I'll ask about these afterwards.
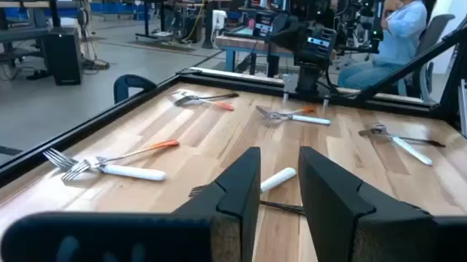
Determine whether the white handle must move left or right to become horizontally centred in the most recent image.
right

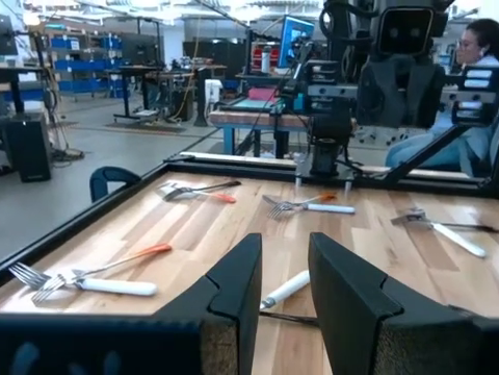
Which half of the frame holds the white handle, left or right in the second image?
left

